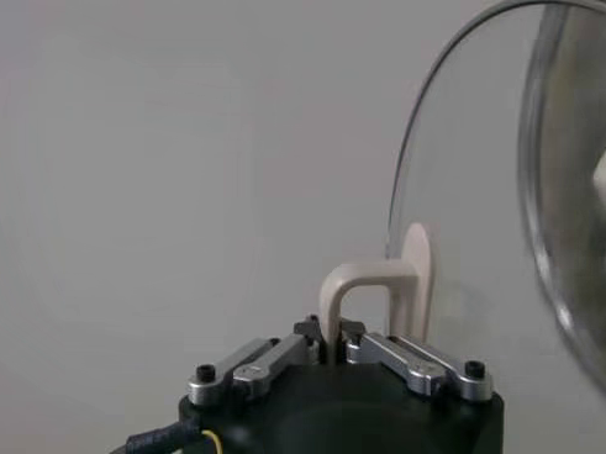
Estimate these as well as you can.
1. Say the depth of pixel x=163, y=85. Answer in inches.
20.9in
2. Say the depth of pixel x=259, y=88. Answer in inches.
20.4in
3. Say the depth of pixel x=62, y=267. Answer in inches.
22.6in
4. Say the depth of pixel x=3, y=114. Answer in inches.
22.0in
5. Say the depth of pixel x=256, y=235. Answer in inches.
21.2in
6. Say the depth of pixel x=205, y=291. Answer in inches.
21.9in
